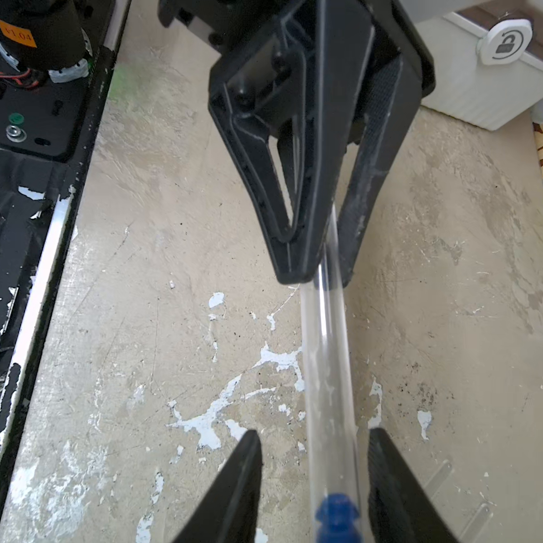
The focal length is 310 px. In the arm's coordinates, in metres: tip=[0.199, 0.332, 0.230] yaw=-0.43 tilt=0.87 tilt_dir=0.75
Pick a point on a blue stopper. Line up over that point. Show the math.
Blue stopper: at (334, 517)
Going straight down, the gripper lands at: (316, 446)
Error right in the image ≈ 0.000 m
Error up in the image ≈ -0.013 m
Image right, in the arm's axes = (cos(yaw), sin(yaw)) = (cos(-0.43), sin(-0.43)) = (0.909, -0.417)
Image up, in the arm's axes = (-sin(yaw), cos(yaw)) = (0.417, 0.909)
Move = error right * image right + error up * image up = 0.000 * (0.909, -0.417) + (-0.013) * (0.417, 0.909) = (-0.005, -0.012) m
Target = tip + move = (0.199, 0.332) + (-0.005, -0.012) = (0.194, 0.320) m
Distance to move = sqrt((-0.005)^2 + (-0.012)^2) = 0.013 m
Lined up before the move (within 0.02 m)? 0.013 < 0.02, so yes
